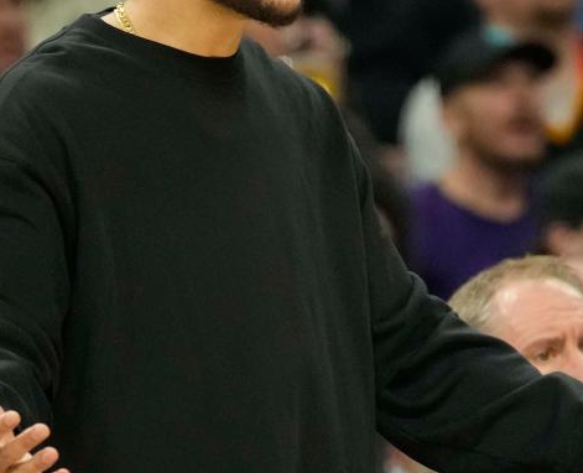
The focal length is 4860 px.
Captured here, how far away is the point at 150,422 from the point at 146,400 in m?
0.03

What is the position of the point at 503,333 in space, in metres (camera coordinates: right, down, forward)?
(0.37, 0.17, 8.60)

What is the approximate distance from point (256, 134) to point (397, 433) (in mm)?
645

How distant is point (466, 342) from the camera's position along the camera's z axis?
23.3ft

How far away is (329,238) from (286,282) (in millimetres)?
304

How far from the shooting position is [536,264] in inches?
349

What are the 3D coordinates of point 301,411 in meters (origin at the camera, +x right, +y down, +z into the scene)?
(0.01, 0.23, 6.48)

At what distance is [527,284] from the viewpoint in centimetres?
873

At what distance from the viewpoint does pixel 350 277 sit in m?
6.85

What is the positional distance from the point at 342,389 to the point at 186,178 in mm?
424

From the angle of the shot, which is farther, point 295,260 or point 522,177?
point 522,177

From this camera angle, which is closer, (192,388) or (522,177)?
(192,388)

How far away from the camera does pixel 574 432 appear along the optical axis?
6821 mm

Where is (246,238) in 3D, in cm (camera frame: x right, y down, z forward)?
(-6, 0, 649)

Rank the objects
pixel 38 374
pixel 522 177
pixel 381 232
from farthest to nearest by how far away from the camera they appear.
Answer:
pixel 522 177
pixel 381 232
pixel 38 374

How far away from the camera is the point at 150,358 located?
20.6 feet

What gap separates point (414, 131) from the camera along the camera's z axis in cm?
1556

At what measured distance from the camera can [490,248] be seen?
1427 centimetres

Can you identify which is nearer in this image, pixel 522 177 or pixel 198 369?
pixel 198 369

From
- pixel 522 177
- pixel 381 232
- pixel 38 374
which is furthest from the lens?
pixel 522 177

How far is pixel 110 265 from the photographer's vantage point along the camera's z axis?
20.7ft

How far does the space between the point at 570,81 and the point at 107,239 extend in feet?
31.1

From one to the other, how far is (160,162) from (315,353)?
0.34 metres
